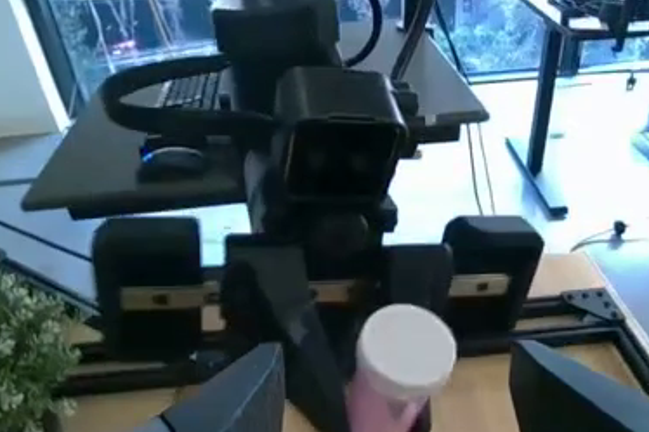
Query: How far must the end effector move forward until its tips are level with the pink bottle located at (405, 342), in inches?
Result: ~1.6 in.
